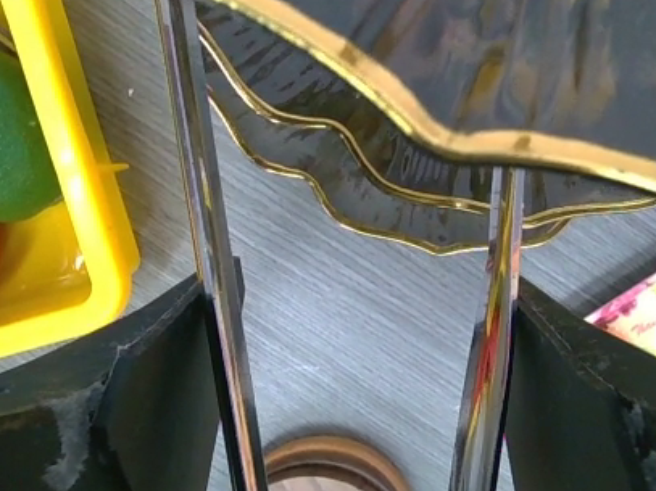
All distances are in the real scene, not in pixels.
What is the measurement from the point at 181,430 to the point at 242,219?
198mm

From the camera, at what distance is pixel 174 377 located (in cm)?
10.8

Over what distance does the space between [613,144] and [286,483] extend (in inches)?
10.52

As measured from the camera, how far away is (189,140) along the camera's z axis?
121mm

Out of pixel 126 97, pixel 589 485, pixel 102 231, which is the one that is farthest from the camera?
pixel 126 97

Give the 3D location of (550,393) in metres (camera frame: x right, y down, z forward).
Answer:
(0.035, 0.023, 0.098)

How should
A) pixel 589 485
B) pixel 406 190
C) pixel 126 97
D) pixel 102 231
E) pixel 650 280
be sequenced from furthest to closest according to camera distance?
pixel 126 97 → pixel 650 280 → pixel 102 231 → pixel 406 190 → pixel 589 485

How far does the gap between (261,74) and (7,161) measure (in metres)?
0.141

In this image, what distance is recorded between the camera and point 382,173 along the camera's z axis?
0.157 metres

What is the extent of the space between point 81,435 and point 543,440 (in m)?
0.070

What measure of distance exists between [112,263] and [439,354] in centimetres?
15.4

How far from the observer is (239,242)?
1.002 ft

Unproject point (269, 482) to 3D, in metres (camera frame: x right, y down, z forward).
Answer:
(-0.025, 0.105, 0.288)

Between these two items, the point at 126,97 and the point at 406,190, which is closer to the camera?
the point at 406,190

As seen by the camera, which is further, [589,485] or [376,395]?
[376,395]

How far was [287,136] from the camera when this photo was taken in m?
0.265

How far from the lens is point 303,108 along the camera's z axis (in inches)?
6.14

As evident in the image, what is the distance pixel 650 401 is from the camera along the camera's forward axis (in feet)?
0.235

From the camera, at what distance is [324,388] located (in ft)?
1.022

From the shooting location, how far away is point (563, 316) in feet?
0.360

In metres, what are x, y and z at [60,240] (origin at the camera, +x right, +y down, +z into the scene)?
(-0.127, -0.003, 0.309)

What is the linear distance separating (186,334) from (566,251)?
0.226 m

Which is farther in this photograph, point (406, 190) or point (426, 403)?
point (426, 403)
